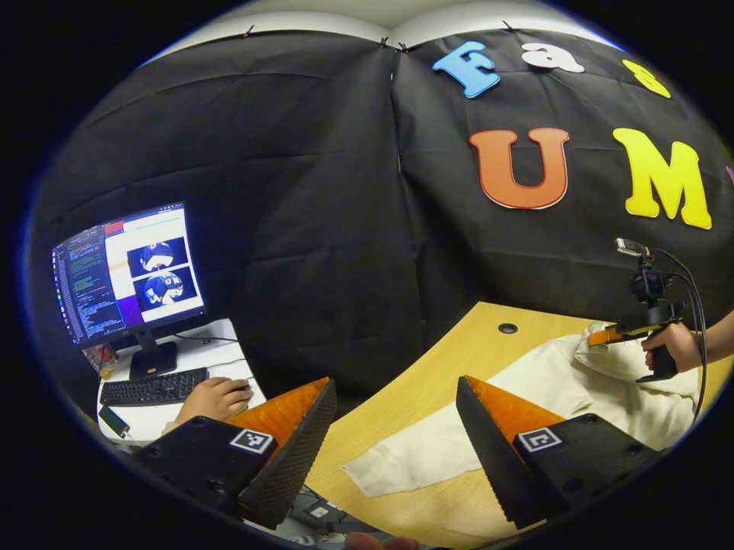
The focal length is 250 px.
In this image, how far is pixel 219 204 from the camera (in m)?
0.60

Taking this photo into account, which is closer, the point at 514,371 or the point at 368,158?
the point at 514,371

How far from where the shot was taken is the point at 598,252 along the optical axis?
439 millimetres

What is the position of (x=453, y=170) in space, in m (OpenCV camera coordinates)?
(0.274, -0.395, 0.702)

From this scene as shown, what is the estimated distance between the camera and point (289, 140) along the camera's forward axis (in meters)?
0.63

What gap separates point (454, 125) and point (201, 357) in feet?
3.67

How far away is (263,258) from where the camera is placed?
2.246 feet

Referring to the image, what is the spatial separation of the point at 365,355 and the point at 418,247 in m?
0.49

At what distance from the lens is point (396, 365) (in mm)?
914

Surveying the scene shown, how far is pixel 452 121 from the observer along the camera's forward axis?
2.139ft

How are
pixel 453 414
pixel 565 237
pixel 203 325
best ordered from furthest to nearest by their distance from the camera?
pixel 203 325 → pixel 565 237 → pixel 453 414

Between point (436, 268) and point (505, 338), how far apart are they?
16.78 inches

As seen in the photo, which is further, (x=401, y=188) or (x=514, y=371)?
(x=401, y=188)

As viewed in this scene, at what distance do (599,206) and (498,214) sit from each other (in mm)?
325

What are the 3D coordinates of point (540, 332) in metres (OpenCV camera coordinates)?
(0.402, 0.156, 0.454)

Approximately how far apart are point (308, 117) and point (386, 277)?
27.24 inches

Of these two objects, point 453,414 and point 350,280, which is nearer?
point 453,414

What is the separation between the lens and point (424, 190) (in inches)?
31.07

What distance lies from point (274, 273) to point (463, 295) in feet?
2.10

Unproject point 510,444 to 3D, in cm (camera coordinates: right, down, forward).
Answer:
(5.0, 7.2, 5.7)

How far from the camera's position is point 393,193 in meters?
0.80

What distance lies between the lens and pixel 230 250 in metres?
0.64

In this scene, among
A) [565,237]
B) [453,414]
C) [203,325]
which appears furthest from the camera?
[203,325]
